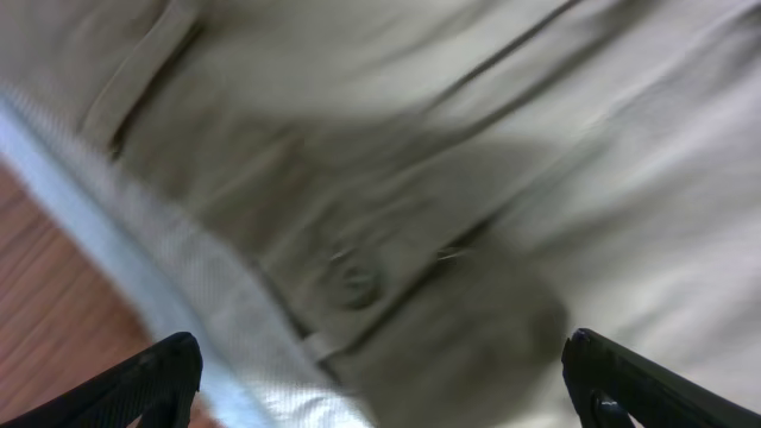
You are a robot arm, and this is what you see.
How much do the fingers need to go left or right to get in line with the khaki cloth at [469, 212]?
1.0 in to the right
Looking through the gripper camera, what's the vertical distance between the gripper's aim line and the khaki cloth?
0.9 in up
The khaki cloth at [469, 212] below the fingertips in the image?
no
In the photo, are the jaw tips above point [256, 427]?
yes
